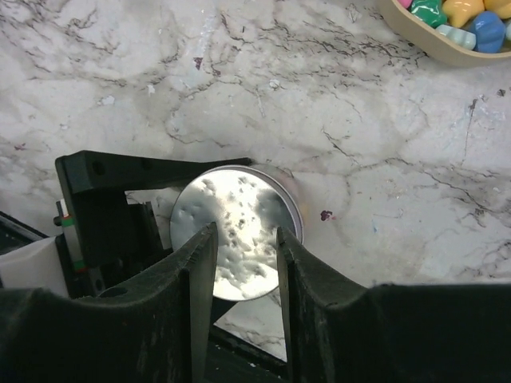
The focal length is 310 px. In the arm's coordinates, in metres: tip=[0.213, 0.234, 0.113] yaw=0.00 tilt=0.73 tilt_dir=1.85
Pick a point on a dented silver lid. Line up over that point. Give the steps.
Dented silver lid: at (247, 203)
Where the gripper would land: (261, 217)
Error right in the image ≈ -0.008 m
Error up in the image ≈ 0.007 m
Image right, in the arm's axes = (cos(yaw), sin(yaw)) = (cos(0.00), sin(0.00)) = (1.000, 0.000)
Image up, in the arm's axes = (-sin(yaw), cos(yaw)) = (0.000, 1.000)
Move = error right × image right + error up × image up = -0.008 × (1.000, 0.000) + 0.007 × (0.000, 1.000) = (-0.008, 0.007) m
Goal = tip + move = (0.213, 0.234) + (-0.008, 0.007) = (0.205, 0.241) m
Distance to move = √((-0.008)² + 0.007²) = 0.011 m
Lined up before moving (within 0.02 m)? 0.011 < 0.02, so yes
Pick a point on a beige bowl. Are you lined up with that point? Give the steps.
Beige bowl: at (405, 24)
Where the gripper would land: (261, 217)
Error right in the image ≈ 0.077 m
Error up in the image ≈ 0.107 m
Image right, in the arm's axes = (cos(yaw), sin(yaw)) = (cos(0.00), sin(0.00)) = (1.000, 0.000)
Image up, in the arm's axes = (-sin(yaw), cos(yaw)) = (0.000, 1.000)
Move = error right × image right + error up × image up = 0.077 × (1.000, 0.000) + 0.107 × (0.000, 1.000) = (0.077, 0.107) m
Goal = tip + move = (0.213, 0.234) + (0.077, 0.107) = (0.290, 0.341) m
Distance to move = √(0.077² + 0.107²) = 0.132 m
Lined up (within 0.02 m)? 0.132 ≥ 0.02, so no
